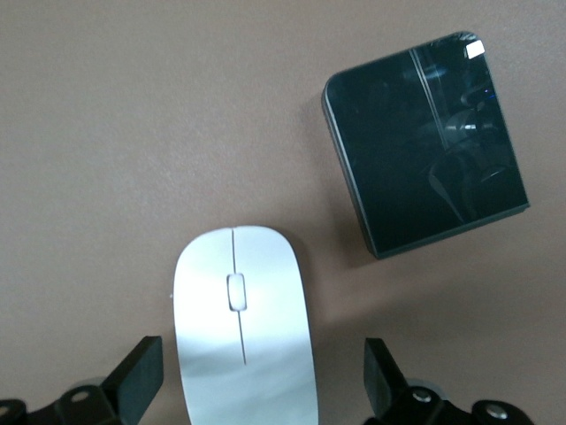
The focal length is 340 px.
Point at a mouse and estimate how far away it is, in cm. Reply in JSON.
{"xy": [244, 349], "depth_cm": 14.5}
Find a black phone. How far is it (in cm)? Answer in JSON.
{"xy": [416, 119], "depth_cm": 14.3}
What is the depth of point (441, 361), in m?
0.17
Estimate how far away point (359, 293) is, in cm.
16.8
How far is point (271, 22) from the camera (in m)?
0.16
